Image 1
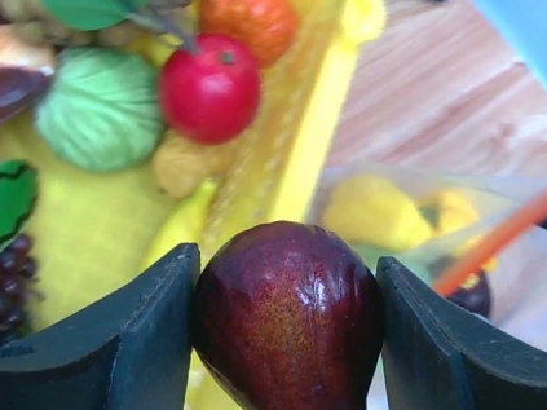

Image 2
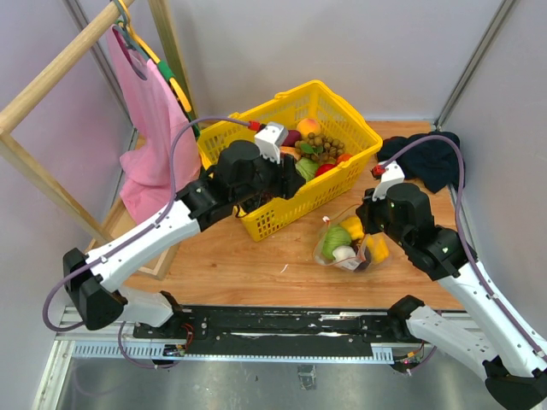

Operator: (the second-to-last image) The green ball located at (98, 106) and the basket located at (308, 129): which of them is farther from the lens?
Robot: the green ball
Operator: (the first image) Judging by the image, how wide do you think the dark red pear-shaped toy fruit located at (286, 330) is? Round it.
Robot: 5 centimetres
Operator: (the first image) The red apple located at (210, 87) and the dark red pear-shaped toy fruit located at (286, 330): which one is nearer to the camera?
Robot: the dark red pear-shaped toy fruit
